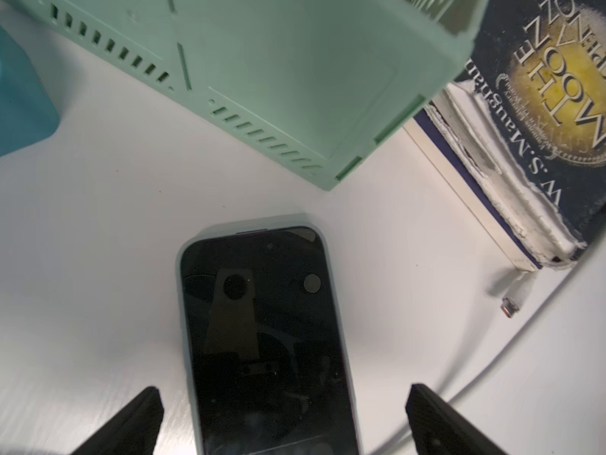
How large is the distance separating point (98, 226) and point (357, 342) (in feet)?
0.46

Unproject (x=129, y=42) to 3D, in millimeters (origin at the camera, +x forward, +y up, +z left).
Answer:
(104, 70, 71)

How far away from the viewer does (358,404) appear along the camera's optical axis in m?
0.13

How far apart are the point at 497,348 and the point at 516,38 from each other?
0.17 m

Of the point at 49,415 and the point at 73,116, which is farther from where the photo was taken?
the point at 73,116

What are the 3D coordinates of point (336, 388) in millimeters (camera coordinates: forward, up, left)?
(123, -74, -16)

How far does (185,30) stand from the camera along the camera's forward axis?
0.09m

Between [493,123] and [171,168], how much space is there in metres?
0.17

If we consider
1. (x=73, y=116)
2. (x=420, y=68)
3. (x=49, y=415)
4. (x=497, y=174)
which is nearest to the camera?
(x=420, y=68)

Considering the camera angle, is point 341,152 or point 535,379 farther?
point 535,379

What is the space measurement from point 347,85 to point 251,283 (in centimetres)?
8.6

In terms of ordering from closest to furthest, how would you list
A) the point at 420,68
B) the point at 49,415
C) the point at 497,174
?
the point at 420,68
the point at 49,415
the point at 497,174

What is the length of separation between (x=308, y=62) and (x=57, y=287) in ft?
0.44

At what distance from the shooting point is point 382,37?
0.215 ft

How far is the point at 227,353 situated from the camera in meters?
0.11

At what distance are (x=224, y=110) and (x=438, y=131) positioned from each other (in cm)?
12.3

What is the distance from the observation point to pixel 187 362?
0.374ft

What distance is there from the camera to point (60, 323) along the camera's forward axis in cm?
10.3

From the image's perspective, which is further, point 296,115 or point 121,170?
point 121,170

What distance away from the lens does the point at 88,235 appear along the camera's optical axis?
112 mm

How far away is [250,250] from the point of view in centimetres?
12.3

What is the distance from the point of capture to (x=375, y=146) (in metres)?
0.10

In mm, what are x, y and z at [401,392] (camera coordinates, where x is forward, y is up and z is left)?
(141, -86, -54)
